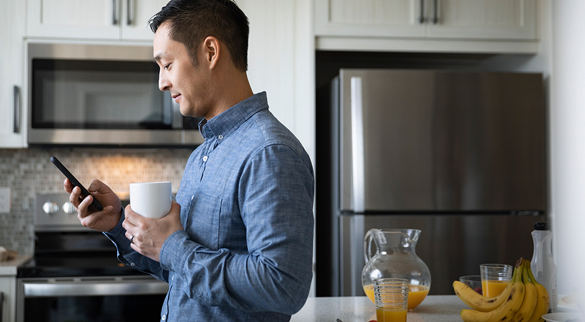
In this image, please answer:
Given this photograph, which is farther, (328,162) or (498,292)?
(328,162)

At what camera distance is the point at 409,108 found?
2.03 metres

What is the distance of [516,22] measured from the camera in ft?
7.20

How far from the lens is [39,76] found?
2111 millimetres

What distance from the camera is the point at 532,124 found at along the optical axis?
82.1 inches

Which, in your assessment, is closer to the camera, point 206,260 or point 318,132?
point 206,260

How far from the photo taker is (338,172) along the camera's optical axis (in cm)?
205

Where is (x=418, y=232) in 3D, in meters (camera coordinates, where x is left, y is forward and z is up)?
(-0.32, 1.23, -0.18)

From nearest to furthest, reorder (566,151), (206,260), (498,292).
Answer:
(206,260), (498,292), (566,151)

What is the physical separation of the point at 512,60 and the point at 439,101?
23.9 inches

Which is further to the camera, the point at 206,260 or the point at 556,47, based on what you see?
the point at 556,47

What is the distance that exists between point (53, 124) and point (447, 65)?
1.97 meters

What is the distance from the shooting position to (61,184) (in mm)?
2441

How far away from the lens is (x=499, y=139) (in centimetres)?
207

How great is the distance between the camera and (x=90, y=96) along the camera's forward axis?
2.13 m

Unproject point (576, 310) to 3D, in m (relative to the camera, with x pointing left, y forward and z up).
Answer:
(-0.65, 1.12, -0.34)

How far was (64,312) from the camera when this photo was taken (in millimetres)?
1933

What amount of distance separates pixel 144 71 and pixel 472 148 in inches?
57.6

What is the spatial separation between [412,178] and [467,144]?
10.9 inches

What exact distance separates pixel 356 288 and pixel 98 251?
1.20 metres

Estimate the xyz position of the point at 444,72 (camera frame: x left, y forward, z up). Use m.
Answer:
(-0.64, 2.05, 0.37)

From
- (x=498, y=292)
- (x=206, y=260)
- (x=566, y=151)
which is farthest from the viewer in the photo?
(x=566, y=151)

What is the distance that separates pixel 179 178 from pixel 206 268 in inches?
72.1
